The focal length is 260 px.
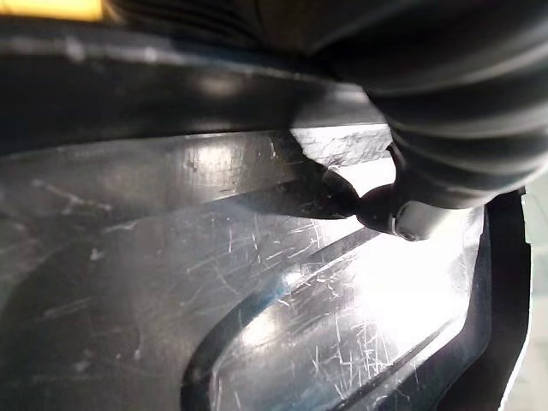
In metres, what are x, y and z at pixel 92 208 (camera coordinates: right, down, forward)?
(-0.047, -0.002, 0.064)

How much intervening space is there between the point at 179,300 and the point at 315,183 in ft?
0.195

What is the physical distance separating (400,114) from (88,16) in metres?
0.110

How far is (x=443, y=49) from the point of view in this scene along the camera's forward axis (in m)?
0.047

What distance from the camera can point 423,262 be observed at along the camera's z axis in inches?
5.43

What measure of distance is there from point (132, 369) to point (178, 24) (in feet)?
0.298

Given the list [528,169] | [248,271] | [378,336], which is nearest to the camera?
[528,169]

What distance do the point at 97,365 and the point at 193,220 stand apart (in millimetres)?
44

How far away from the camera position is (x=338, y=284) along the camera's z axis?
0.108m

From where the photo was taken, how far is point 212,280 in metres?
0.081

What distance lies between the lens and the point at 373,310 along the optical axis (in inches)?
4.77

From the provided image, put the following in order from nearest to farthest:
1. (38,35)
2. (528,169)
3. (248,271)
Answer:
(38,35) < (528,169) < (248,271)

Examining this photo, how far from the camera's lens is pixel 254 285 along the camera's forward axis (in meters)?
0.088

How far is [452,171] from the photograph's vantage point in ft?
0.230

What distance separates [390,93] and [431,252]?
11.0 cm

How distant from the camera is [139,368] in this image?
73 mm

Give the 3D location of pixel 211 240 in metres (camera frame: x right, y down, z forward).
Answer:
(-0.022, 0.008, 0.079)

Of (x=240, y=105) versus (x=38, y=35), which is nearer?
(x=38, y=35)

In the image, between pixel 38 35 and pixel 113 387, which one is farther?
pixel 113 387

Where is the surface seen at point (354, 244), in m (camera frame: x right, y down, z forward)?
(0.030, 0.012, 0.108)

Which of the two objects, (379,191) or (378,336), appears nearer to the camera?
(379,191)

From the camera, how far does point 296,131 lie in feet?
0.288
